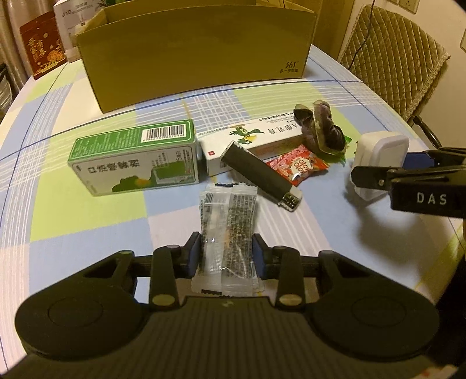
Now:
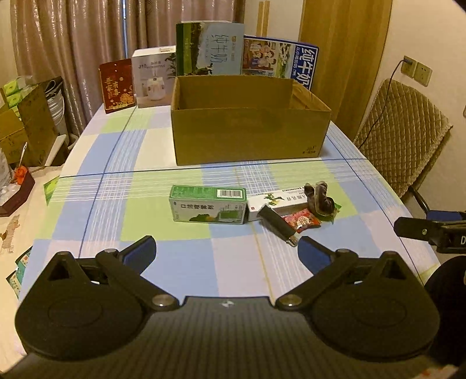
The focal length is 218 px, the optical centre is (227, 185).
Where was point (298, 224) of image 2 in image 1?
[294, 172]
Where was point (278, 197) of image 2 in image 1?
[253, 130]
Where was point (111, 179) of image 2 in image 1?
[26, 154]
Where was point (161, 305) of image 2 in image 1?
on the gripper
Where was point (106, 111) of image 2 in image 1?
[35, 78]
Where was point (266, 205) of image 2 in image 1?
[234, 144]
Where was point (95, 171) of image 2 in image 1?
[13, 149]
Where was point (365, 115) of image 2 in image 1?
[345, 42]
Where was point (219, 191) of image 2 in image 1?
[145, 132]
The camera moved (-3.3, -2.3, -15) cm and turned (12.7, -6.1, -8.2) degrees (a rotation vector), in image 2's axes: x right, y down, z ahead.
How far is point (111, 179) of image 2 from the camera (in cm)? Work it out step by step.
Match in image 1: (26, 154)
Lens distortion: too large to triangulate
Depth ~ 41.6 cm
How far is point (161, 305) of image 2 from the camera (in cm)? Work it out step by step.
Match in image 1: it moves with the camera, so can't triangulate
Depth ~ 5.7 cm
